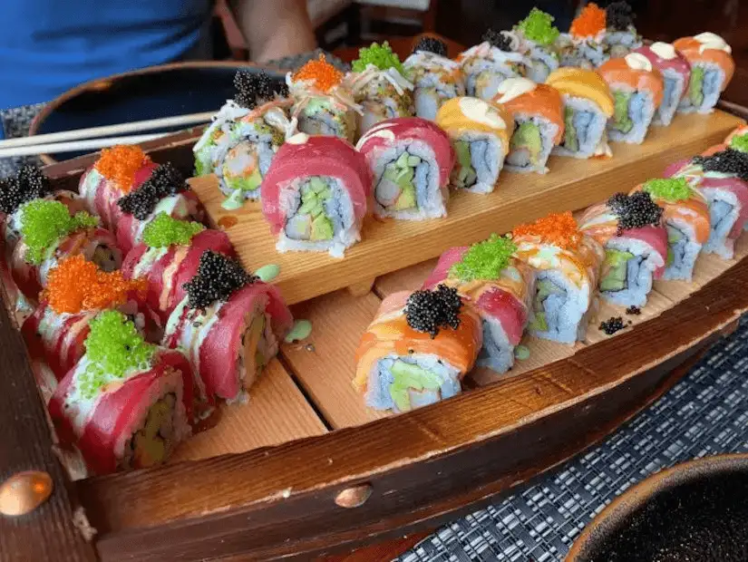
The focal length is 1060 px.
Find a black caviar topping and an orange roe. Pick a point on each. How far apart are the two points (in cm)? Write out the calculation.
Black caviar topping: pixel (216, 280), depth ≈ 42.9 cm
Orange roe: pixel (87, 286), depth ≈ 42.1 cm
Difference across the image ≈ 5.0 cm
Depth difference = 42.9 - 42.1 = 0.8 cm
Distance = sqrt(difference across the image^2 + depth difference^2) = sqrt(5.0^2 + 0.8^2) = 5.1 cm
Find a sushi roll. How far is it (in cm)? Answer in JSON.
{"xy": [123, 399], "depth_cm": 38.8}
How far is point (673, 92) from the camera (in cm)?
62.3
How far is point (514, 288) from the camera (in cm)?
45.0
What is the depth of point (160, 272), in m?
0.458
